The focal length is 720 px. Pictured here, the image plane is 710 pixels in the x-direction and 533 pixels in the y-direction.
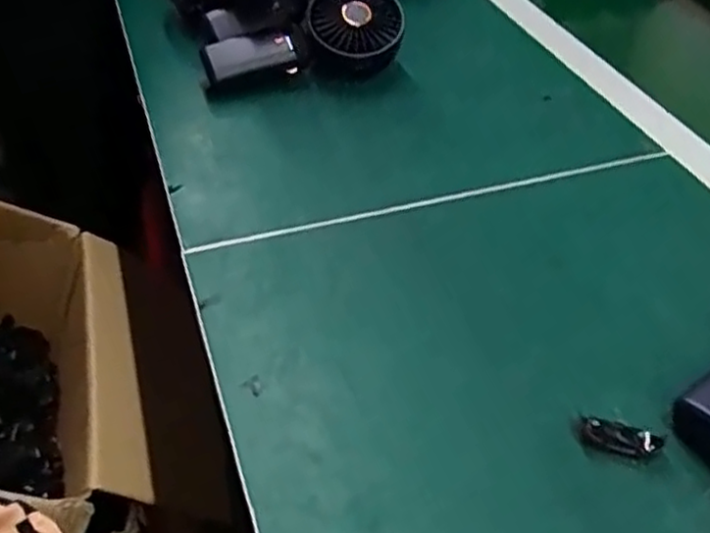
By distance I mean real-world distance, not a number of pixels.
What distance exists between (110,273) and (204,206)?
507mm

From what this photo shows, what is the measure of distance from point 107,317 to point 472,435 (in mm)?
784

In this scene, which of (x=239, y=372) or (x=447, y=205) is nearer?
(x=239, y=372)

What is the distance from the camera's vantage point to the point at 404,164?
570mm

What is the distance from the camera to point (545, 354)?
0.439m

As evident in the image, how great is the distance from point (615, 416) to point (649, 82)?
0.972 meters

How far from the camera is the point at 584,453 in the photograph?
1.251 ft

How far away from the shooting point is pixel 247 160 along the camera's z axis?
61.0 cm

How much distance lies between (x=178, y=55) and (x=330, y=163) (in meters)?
0.296

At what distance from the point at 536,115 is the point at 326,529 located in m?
0.434

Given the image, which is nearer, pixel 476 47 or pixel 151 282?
pixel 476 47

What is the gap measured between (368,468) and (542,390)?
0.373 feet

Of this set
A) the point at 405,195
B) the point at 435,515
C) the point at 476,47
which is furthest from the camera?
the point at 476,47

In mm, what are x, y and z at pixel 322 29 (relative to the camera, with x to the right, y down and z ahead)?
(-31, -220, 669)

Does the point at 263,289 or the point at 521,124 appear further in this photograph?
the point at 521,124

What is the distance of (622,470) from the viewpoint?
0.374m

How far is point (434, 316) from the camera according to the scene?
0.450 metres

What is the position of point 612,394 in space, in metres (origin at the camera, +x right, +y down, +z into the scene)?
(0.148, 0.073, 0.417)

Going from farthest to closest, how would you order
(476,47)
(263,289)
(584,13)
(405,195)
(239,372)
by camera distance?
(584,13)
(476,47)
(405,195)
(263,289)
(239,372)

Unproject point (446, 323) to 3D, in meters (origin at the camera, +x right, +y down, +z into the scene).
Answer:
(0.057, 0.035, 0.447)

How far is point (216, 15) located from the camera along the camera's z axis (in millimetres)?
737

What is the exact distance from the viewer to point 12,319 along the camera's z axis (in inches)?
41.67

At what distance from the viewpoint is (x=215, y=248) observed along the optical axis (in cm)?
50.9
